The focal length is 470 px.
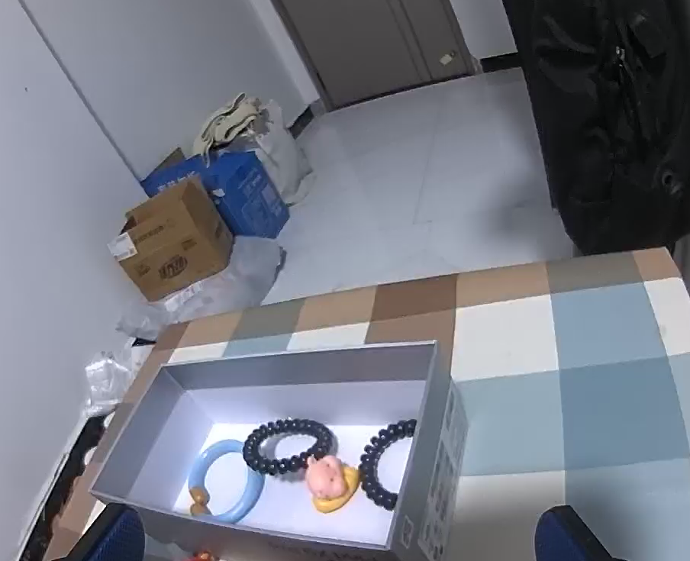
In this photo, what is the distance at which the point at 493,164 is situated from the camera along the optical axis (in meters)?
1.372

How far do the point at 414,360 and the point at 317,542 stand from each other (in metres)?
0.096

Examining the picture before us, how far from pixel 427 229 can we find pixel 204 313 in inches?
23.76

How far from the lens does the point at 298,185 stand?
172.9 cm

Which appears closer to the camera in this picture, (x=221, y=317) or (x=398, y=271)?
(x=221, y=317)

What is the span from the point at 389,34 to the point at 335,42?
289 mm

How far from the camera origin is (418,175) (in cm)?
148.8

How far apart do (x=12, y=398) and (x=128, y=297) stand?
465 millimetres

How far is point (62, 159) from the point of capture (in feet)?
3.612

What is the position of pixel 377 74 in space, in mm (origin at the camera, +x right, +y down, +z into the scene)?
(173, -1134, 2395)

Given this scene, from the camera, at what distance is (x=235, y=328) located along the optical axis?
15.70 inches

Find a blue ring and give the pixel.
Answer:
(227,483)

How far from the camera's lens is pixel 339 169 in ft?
5.875

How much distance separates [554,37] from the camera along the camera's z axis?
336mm

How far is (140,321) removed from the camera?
118.5 cm

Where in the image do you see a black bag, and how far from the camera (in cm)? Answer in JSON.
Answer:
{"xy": [612, 56], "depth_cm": 31.3}

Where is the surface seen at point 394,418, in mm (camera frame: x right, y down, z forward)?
(27, 74, 245)

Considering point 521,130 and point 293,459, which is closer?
point 293,459

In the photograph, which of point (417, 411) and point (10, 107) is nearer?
point (417, 411)
